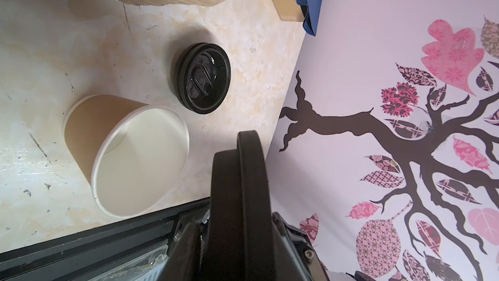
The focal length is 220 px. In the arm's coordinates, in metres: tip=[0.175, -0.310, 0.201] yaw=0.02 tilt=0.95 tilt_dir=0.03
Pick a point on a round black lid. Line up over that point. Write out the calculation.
Round black lid: at (203, 79)
Where the gripper would land: (97, 145)
Gap right in the picture ≈ 0.174 m
Gap up in the picture ≈ -0.012 m (as if seen from straight overhead; perspective puts the point's pixel above the landing spot)
Picture right, in the arm's axes = (cos(yaw), sin(yaw)) = (cos(0.02), sin(0.02)) = (1.000, 0.020)
Picture up, in the arm's axes = (-sin(yaw), cos(yaw)) = (-0.020, 1.000)
Move = gap right · picture right + gap up · picture up = 0.174 · (1.000, 0.020) + (-0.012) · (-0.020, 1.000) = (0.174, -0.009) m
Target = tip + move = (0.175, -0.310) + (0.174, -0.009) = (0.349, -0.319) m
Distance to move = √(0.174² + (-0.009)²) = 0.174 m
Already lined up (within 0.02 m)? 0.174 ≥ 0.02, so no
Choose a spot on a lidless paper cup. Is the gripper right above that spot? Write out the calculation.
Lidless paper cup: at (128, 158)
Where the gripper would land: (97, 145)
Gap right in the picture ≈ 0.042 m
Gap up in the picture ≈ -0.058 m
Picture right, in the arm's axes = (cos(yaw), sin(yaw)) = (cos(0.02), sin(0.02)) = (1.000, 0.020)
Picture up, in the arm's axes = (-sin(yaw), cos(yaw)) = (-0.020, 1.000)
Move = gap right · picture right + gap up · picture up = 0.042 · (1.000, 0.020) + (-0.058) · (-0.020, 1.000) = (0.043, -0.057) m
Target = tip + move = (0.175, -0.310) + (0.043, -0.057) = (0.218, -0.367) m
Distance to move = √(0.043² + (-0.057)²) = 0.071 m
Lined up (within 0.02 m)? 0.071 ≥ 0.02, so no
